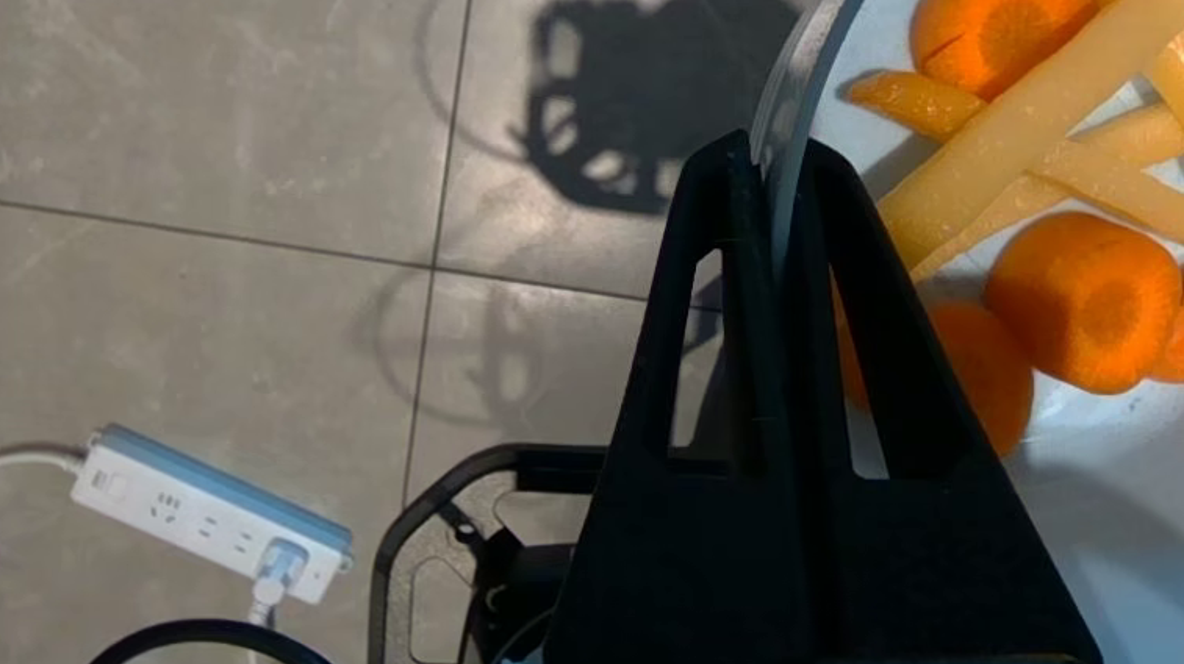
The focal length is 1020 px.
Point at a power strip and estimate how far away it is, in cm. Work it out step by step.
Pixel: (146, 485)
Opposite edges: (84, 458), (344, 571)
Apparent span = sqrt((344 - 84)^2 + (571 - 458)^2) = 283 px
Real span ≈ 21.4 cm
Depth = focal length * real span / apparent span = 1020 * 21.4 / 283 = 77.1 cm
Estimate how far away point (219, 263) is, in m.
0.77
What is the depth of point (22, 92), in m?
0.73
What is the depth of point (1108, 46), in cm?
14.2
